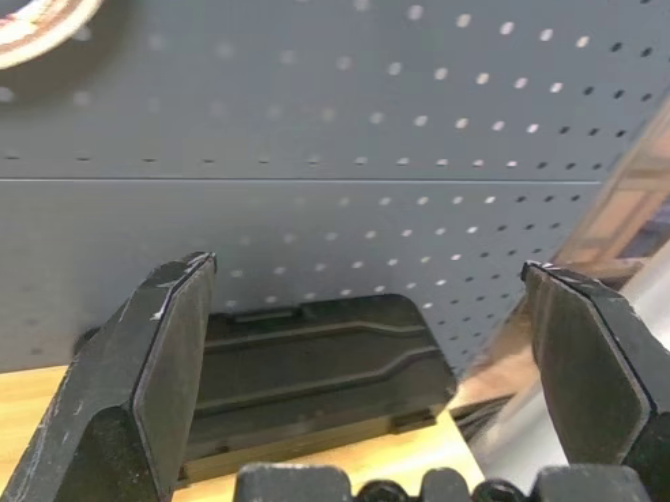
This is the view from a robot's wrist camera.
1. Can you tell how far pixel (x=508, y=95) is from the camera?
0.280 m
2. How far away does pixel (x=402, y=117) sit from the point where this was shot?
0.262 m
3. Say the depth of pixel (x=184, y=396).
0.101 m
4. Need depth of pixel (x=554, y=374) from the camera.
0.109 m
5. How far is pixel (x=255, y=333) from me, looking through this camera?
0.296 m
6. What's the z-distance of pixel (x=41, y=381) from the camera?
0.278 m
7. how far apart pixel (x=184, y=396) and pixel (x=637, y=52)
0.309 m
